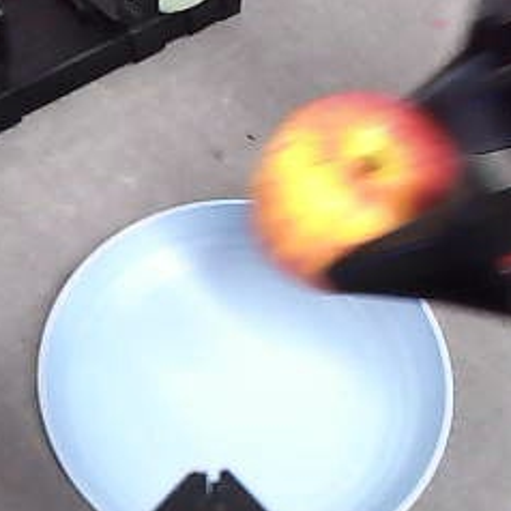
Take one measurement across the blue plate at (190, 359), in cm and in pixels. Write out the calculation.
Actual size ~ 20.0 cm
Opposite edges: (60, 294), (415, 500)
Size in the image = sqrt((415 - 60)**2 + (500 - 294)**2) = 410 px
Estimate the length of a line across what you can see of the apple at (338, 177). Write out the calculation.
Actual size ~ 7.4 cm
Opposite edges: (258, 236), (429, 113)
Size in the image = sqrt((429 - 258)**2 + (236 - 113)**2) = 211 px
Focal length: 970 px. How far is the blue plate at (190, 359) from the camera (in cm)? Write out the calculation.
Distance = focal length * actual size / size in the image = 970 * 20.0 / 410 = 47.3 cm
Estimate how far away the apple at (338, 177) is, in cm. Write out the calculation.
Distance = focal length * actual size / size in the image = 970 * 7.4 / 211 = 34.0 cm
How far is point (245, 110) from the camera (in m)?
0.579
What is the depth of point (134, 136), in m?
0.566
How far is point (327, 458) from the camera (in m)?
0.468
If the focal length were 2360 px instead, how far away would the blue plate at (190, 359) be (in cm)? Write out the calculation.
Distance = focal length * actual size / size in the image = 2360 * 20.0 / 410 = 115.1 cm
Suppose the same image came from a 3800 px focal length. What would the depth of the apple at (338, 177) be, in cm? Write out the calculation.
Distance = focal length * actual size / size in the image = 3800 * 7.4 / 211 = 133.3 cm
